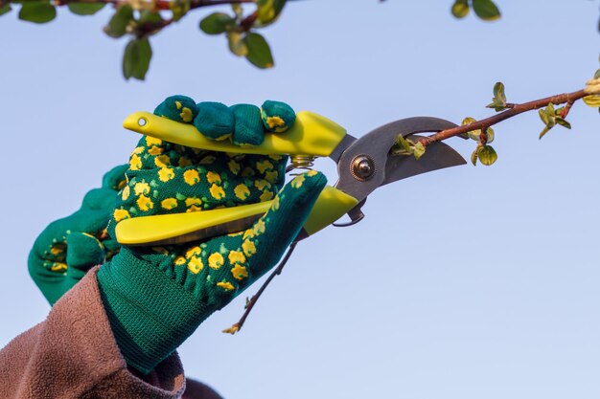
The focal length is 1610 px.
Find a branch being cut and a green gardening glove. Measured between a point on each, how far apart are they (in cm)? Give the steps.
Branch being cut: at (510, 114), depth ≈ 90.5 cm
Green gardening glove: at (211, 264), depth ≈ 89.7 cm
Gap across the image ≈ 18.8 cm
Depth gap = 90.5 − 89.7 = 0.8 cm
Straight-line distance = √(gap across the image² + depth gap²) = √(18.8² + 0.8²) = 18.8 cm
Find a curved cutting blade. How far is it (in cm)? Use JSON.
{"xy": [393, 163], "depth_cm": 97.1}
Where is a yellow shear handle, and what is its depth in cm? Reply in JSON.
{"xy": [225, 220], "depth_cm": 90.1}
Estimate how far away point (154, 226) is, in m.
0.899
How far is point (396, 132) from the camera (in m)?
0.962
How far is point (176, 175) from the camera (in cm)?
90.8
